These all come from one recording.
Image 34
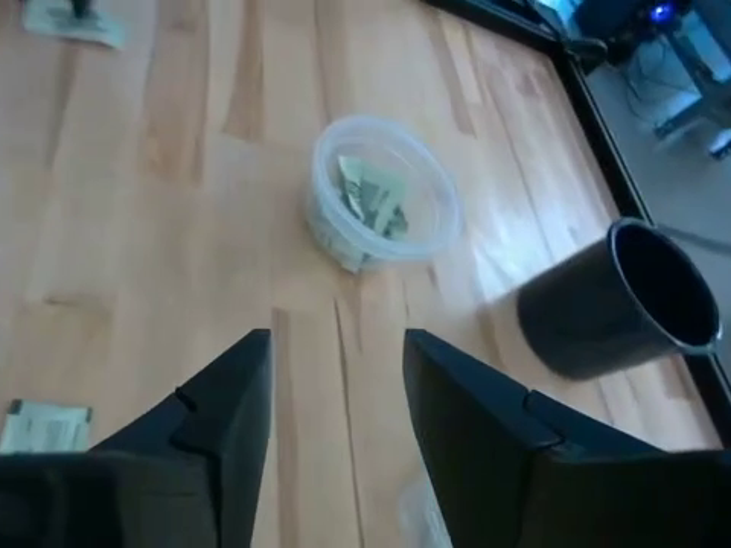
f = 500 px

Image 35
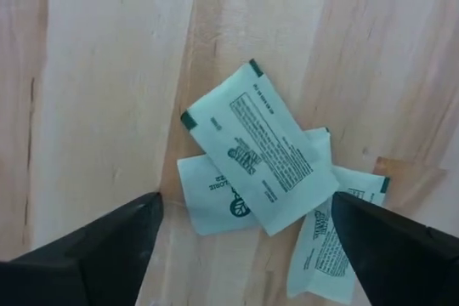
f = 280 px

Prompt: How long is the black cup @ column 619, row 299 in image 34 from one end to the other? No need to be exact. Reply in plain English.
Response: Estimated 12 cm.

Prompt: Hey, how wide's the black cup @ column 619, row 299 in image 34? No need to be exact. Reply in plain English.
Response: I'd estimate 8 cm.

